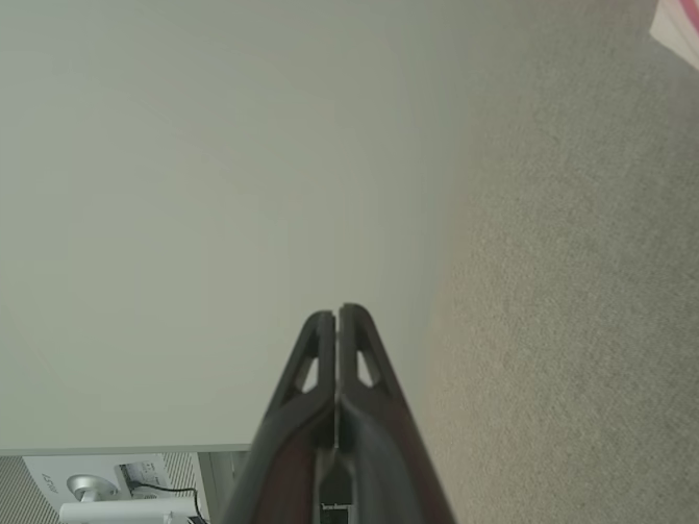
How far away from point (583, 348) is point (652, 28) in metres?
0.134

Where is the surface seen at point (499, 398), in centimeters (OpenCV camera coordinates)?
(9.3, 8.4, 32.4)

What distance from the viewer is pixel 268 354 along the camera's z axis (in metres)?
0.887

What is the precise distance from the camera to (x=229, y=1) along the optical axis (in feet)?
1.944

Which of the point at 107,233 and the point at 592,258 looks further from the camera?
the point at 107,233

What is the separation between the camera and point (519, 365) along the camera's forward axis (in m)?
0.296

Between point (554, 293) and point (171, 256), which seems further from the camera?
point (171, 256)

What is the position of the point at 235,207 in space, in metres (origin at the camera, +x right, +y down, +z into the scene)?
(-0.166, -0.079, 0.736)

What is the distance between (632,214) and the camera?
0.200m

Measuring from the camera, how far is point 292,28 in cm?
61.8

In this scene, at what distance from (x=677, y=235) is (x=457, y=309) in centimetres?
24.2

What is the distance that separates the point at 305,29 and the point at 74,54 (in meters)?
0.285

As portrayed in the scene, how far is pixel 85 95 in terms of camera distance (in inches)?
24.74

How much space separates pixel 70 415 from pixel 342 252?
59.2 cm

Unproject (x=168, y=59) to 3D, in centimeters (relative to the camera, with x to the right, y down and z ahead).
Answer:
(-22.8, -25.4, 61.9)

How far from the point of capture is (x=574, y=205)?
239 mm

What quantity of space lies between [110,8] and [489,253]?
52.8cm

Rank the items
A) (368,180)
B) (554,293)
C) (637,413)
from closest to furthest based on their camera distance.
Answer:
(637,413), (554,293), (368,180)

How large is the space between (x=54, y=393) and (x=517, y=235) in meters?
0.893

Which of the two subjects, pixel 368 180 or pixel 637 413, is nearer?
pixel 637 413

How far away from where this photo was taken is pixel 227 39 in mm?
614

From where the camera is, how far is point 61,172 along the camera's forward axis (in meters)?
0.675

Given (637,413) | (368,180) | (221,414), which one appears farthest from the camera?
(221,414)
